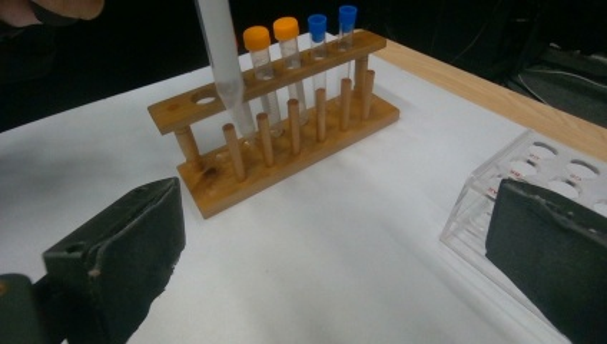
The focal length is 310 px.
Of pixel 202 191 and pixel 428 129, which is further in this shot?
pixel 428 129

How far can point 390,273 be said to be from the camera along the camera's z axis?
230 millimetres

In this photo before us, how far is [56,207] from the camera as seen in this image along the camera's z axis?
0.30 metres

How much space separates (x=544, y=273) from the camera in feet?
0.23

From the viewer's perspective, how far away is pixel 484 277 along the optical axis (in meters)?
0.22

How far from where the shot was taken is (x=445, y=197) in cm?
27.8

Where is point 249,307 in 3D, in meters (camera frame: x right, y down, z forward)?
(-0.037, 0.095, 0.218)

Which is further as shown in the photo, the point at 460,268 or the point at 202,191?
the point at 202,191

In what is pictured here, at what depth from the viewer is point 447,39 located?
4.554ft

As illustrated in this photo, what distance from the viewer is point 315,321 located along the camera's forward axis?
20.8 centimetres

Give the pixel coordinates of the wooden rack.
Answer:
[279, 144]

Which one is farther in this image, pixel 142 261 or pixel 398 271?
pixel 398 271

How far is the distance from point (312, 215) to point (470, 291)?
13.0cm

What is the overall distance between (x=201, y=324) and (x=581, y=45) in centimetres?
230.0

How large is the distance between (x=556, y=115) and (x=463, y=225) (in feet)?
0.83

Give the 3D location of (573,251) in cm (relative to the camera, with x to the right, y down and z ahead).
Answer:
(5.5, 1.6, 6.3)

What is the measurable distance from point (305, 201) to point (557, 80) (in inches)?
73.43

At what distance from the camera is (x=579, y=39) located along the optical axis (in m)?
1.68
